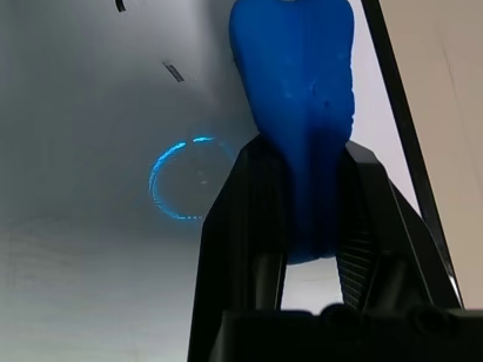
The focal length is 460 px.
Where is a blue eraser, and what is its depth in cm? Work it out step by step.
Location: (292, 47)
Edges: (290, 2), (303, 261)
Size in the image = √((303 − 290)² + (261 − 2)²) = 259 px
Real size ≈ 6.7 cm
Depth = focal length × real size ÷ size in the image = 460 × 6.7 ÷ 259 = 11.9 cm
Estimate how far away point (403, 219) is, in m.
0.10
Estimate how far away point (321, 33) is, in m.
0.12
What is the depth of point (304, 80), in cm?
11.8
